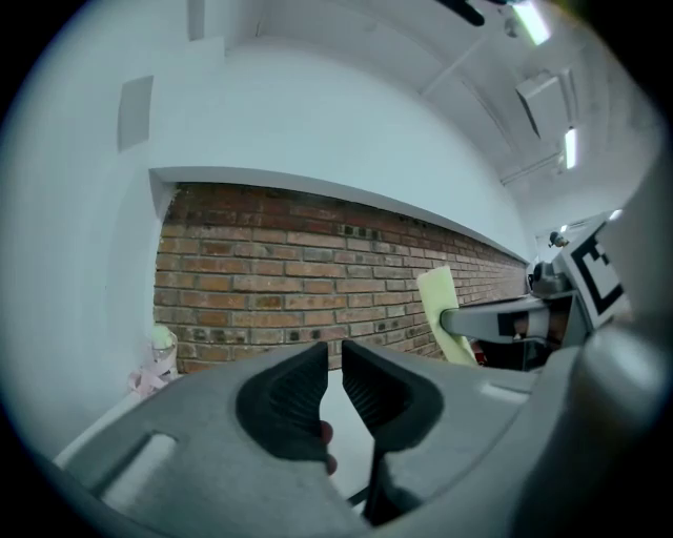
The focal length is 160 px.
how far between the point at <364, 297> and the point at <444, 160>
I need it in millimeters. No need to be exact. about 1135 millimetres
Camera-to-point at <375, 256> range in millimeters? No need to be exact. about 699 millimetres
Where along the depth axis is the point at <444, 160>, counting from the camera in millimeters? No need to be exact. about 884 millimetres
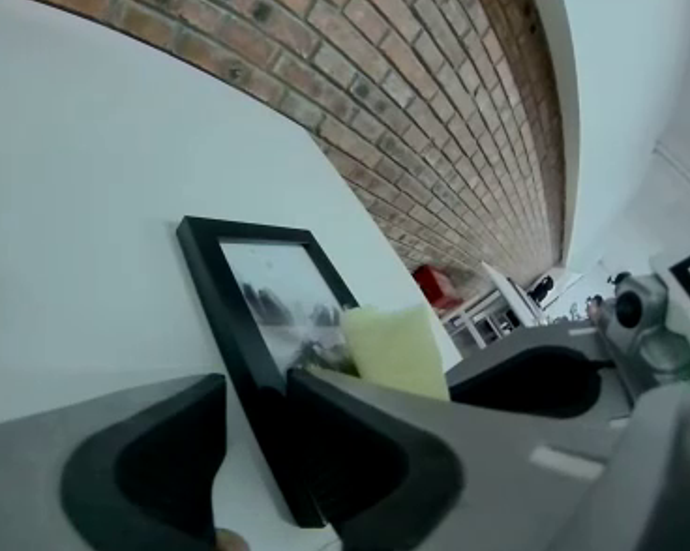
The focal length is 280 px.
how far between the point at <439, 92> and the point at <430, 244>
I need it in millimeters. No need to be exact. about 790 millimetres
Camera-to-point at <375, 244> range in millimeters? No need to be exact. about 365 millimetres
Where along the depth axis is the point at <471, 246>, counting from the camera in millimeters? No need to be exact. about 1686 millimetres
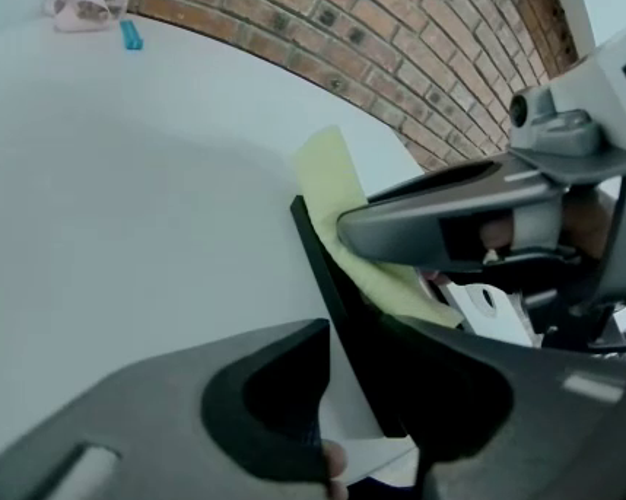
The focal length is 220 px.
how far between the point at <539, 114> and the point at <542, 219>
I need it in millimeters. No need to be exact. about 54 millimetres
Camera-to-point at <539, 114> range in millimeters? No need to be exact. about 54 millimetres
Where along the depth axis is the point at <305, 149>, counting from the camera in millimeters? No need to be exact. about 133 millimetres
